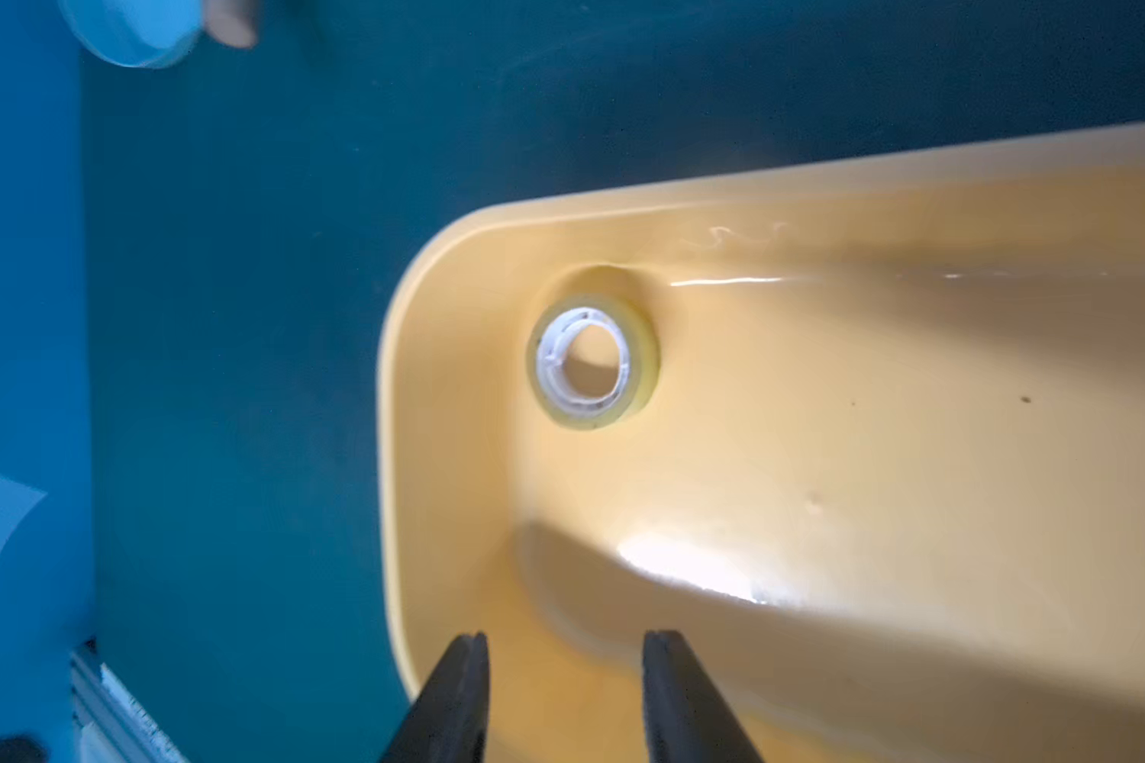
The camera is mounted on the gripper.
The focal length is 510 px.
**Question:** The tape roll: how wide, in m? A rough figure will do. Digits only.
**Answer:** 0.04

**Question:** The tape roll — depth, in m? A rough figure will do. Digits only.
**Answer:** 0.16

